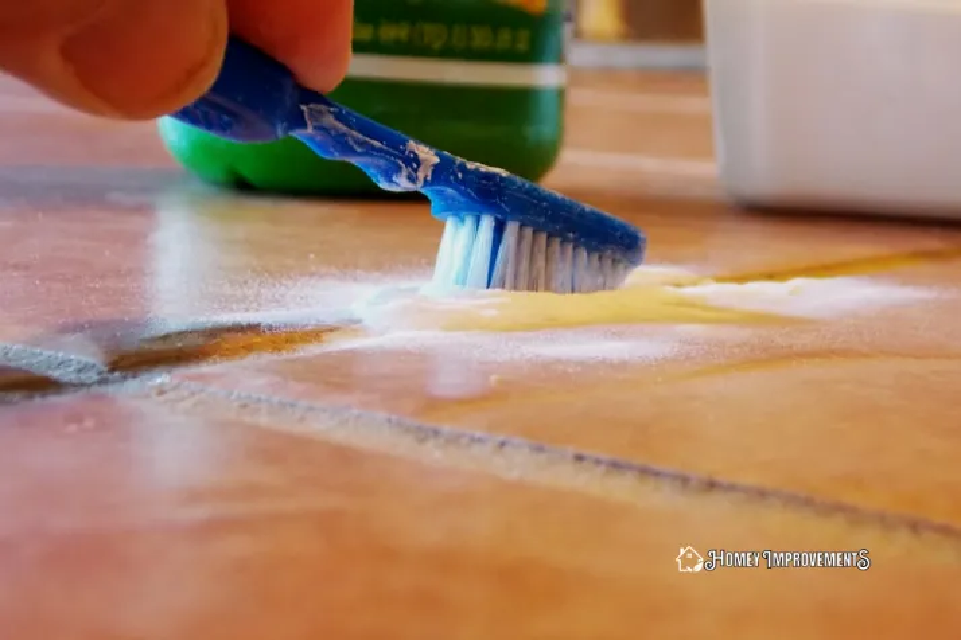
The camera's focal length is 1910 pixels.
Work out how far the gray bristle at 520,260 is from the camera's viewpoint.
=> 29.6 cm
which of pixel 930,510 and the blue toothbrush handle at 308,120 does the camera see from farther away
=> The blue toothbrush handle at 308,120
How far away does the toothbrush at 454,186 sit from the point where this was shot?
=> 29.3 cm
Give me the depth of the cleaning powder pile at 633,303.
=> 29.2 cm
